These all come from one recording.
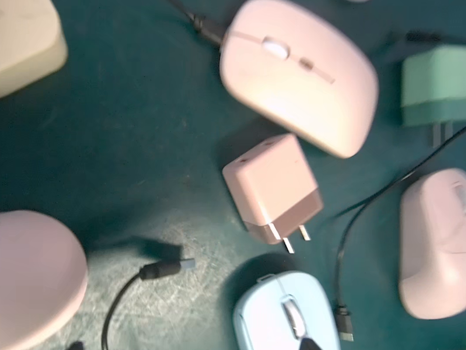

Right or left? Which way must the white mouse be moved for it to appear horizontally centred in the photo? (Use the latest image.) Left
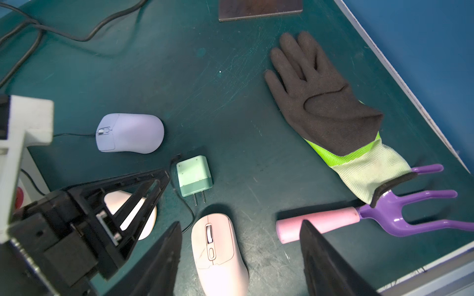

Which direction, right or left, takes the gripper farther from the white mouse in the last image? Right
